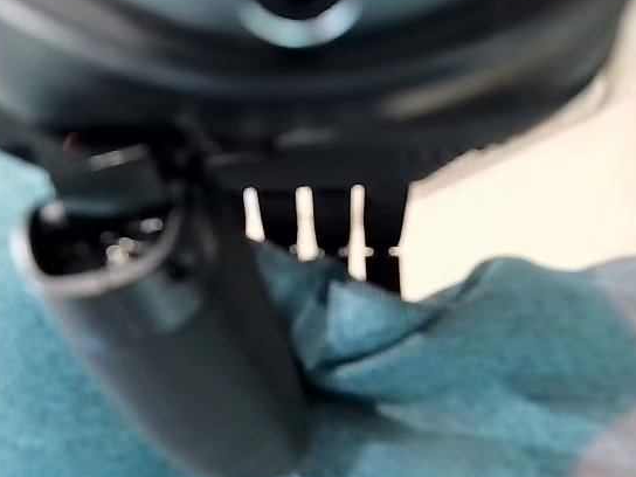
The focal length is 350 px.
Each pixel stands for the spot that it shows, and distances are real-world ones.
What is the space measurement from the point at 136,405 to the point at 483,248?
0.48m

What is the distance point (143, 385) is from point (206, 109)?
0.182ft

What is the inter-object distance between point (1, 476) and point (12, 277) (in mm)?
47

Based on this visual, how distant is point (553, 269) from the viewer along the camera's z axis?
0.10 metres

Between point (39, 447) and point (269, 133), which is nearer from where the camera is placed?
point (269, 133)

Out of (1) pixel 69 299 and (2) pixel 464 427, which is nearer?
(1) pixel 69 299

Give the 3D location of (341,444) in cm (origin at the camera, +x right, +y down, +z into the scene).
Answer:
(0.7, 5.8, 9.7)

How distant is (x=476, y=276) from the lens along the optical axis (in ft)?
0.33

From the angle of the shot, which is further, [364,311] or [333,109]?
[364,311]

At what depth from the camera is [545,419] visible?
88mm

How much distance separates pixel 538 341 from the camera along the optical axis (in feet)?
0.29

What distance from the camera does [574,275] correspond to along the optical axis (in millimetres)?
103

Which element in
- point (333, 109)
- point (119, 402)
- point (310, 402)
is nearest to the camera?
point (333, 109)

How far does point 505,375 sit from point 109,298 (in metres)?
0.09

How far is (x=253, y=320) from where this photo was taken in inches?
3.04

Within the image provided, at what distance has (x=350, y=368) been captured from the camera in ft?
0.31

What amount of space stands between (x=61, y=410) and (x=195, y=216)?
0.211 feet

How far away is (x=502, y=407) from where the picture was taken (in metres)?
0.09

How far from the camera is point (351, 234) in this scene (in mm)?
125

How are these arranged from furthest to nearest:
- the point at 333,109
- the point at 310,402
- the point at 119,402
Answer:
the point at 310,402 > the point at 119,402 > the point at 333,109

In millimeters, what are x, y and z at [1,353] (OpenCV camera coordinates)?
(-75, 27, 83)

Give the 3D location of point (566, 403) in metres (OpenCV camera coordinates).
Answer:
(0.064, 0.042, 0.087)

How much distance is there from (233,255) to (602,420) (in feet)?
0.33
